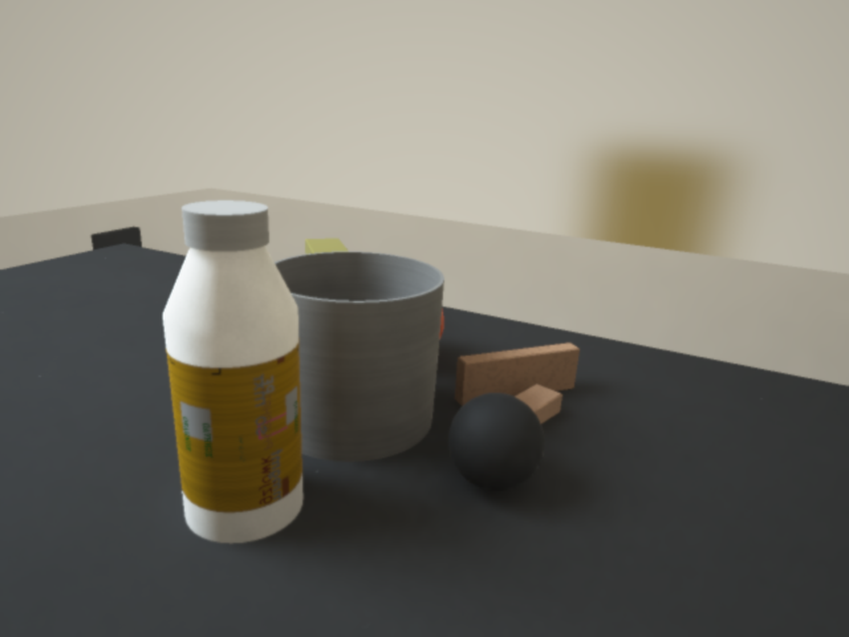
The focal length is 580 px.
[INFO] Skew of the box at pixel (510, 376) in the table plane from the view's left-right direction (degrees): 22
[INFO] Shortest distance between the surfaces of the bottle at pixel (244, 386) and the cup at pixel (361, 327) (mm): 17
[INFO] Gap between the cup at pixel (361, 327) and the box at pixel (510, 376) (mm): 19
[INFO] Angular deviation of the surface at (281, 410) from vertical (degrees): 0
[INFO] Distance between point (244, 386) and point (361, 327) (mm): 68
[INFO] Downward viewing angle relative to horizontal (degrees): 20
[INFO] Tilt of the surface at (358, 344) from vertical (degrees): 1
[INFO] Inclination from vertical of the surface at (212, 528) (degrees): 0
